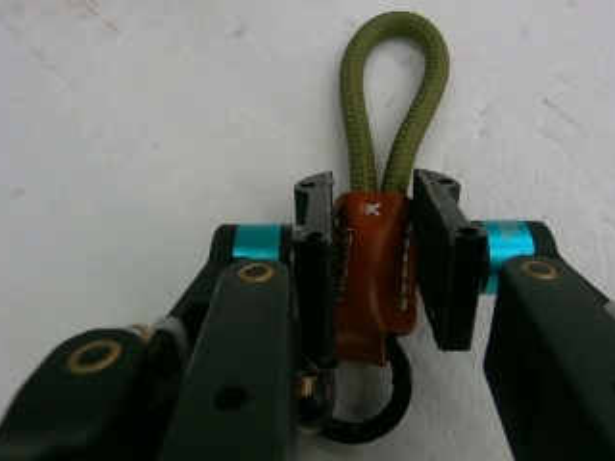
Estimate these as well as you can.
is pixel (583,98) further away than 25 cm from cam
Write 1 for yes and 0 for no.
0
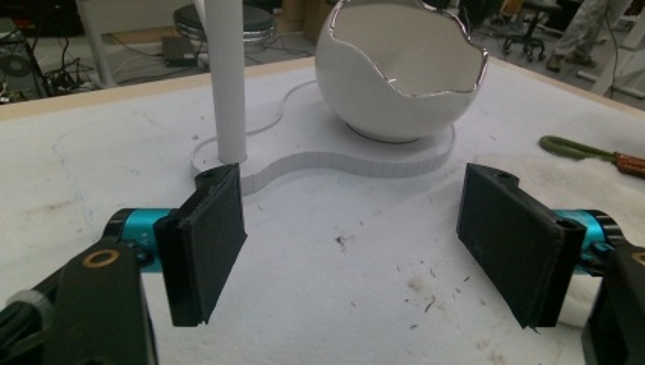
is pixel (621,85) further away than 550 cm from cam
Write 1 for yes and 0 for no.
0
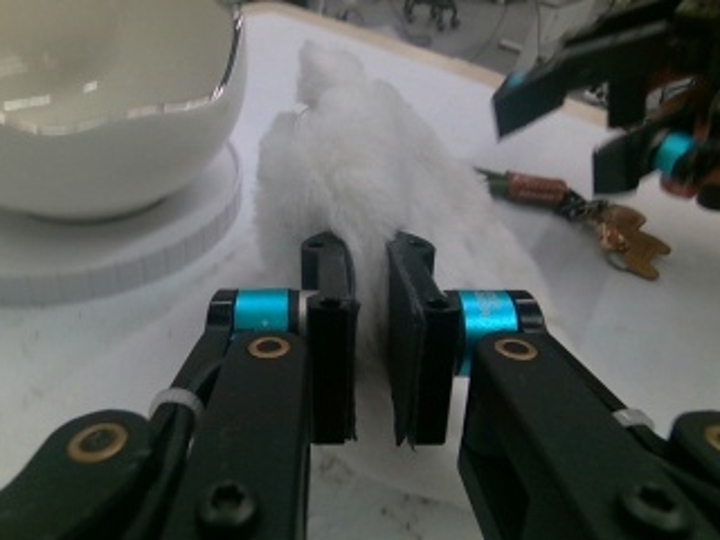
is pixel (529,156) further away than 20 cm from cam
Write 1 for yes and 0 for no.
1
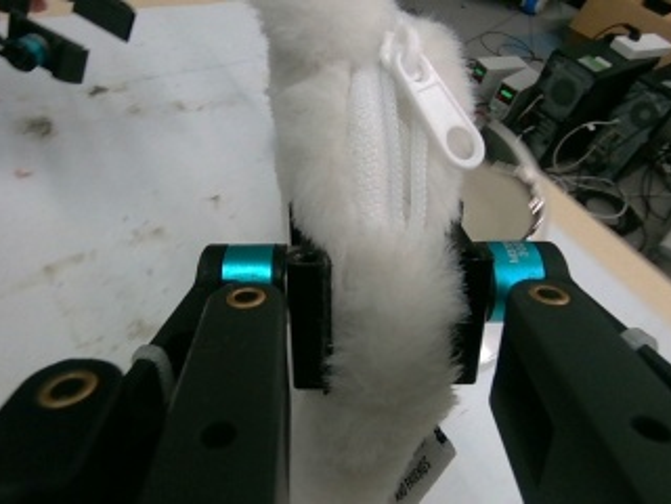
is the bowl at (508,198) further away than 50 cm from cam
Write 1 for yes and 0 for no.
0
